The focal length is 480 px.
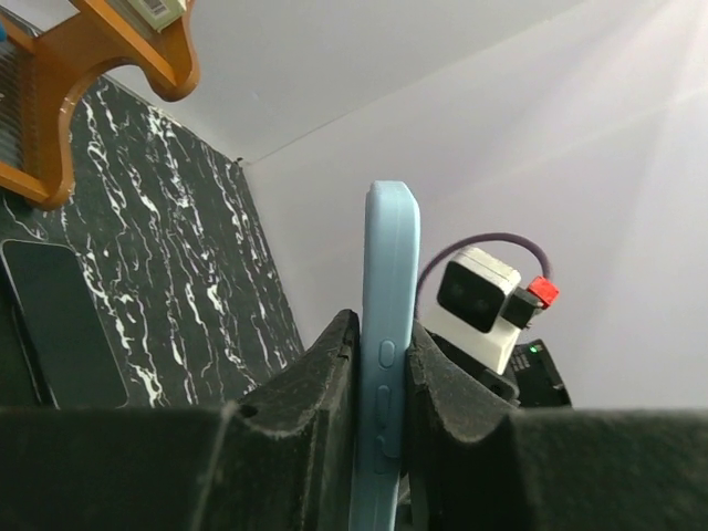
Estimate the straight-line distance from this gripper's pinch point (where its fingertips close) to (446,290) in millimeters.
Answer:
158

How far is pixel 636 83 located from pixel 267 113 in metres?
0.63

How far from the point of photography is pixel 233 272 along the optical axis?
714 mm

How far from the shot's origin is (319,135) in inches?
36.95

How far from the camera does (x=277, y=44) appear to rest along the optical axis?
27.49 inches

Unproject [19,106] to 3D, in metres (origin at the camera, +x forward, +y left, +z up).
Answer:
(0.435, 0.291, 0.138)

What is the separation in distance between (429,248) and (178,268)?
43.3cm

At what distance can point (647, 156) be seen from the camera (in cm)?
74.3

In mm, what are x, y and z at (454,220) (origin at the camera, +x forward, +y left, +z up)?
(837, -178, 79)

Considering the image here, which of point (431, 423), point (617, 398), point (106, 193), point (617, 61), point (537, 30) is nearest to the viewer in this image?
point (431, 423)

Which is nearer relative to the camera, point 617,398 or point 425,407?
point 425,407

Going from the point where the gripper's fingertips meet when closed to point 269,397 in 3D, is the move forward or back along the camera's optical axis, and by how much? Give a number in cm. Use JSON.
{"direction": "back", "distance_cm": 6.4}

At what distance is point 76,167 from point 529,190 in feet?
2.14

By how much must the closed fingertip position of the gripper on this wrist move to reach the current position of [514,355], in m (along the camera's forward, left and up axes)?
(0.198, -0.112, -0.048)

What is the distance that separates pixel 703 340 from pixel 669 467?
0.84 m

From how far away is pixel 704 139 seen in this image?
71.8cm

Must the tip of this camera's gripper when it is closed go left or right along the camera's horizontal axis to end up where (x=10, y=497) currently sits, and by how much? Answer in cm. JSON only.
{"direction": "left", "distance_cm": 3.0}

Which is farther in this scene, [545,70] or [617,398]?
[545,70]

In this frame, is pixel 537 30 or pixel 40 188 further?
pixel 537 30

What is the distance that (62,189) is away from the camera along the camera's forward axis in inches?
15.80

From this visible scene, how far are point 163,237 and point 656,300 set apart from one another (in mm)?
716

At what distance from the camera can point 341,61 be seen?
0.78 meters

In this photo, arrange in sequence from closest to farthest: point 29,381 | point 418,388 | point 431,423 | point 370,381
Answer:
point 431,423
point 418,388
point 370,381
point 29,381

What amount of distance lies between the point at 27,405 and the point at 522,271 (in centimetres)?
68.0

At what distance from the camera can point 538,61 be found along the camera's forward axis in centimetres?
82.3

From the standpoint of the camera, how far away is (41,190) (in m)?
0.40

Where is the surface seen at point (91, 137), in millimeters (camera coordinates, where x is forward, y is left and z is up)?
(533, 282, 137)
